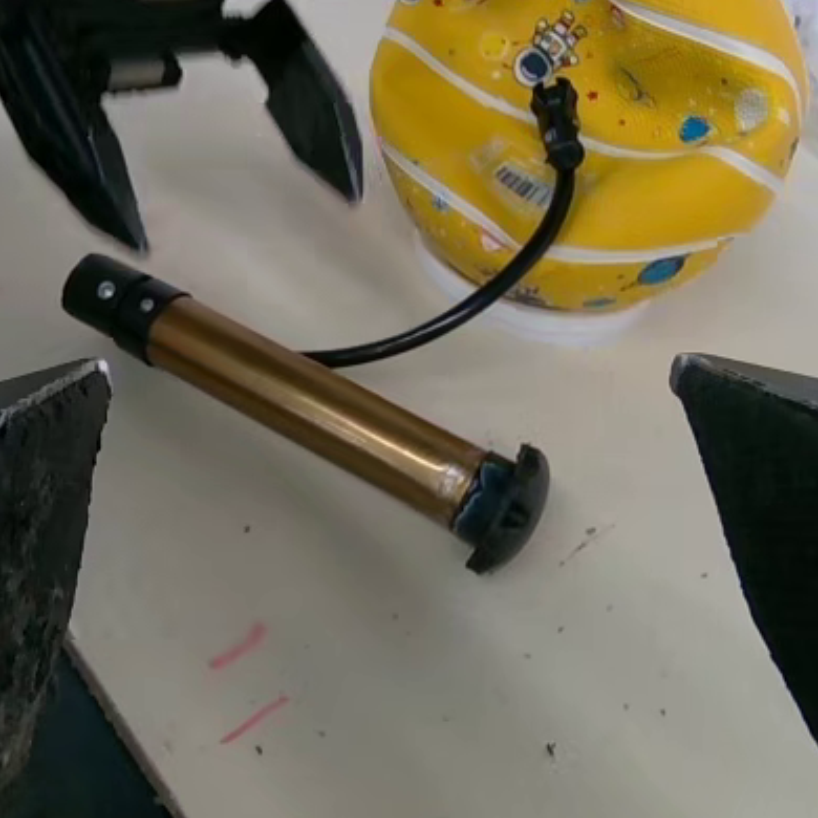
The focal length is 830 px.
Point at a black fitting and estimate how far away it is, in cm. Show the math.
Pixel: (112, 296)
Edge pixels: (103, 331), (135, 270)
Span in pixels = √((135 − 103)² + (331 − 270)²) = 69 px
Real span ≈ 2.6 cm
Depth = focal length × real span ÷ span in pixels = 830 × 2.6 ÷ 69 = 31.3 cm
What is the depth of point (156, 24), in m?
0.249
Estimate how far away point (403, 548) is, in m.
0.282
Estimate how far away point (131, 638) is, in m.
0.250
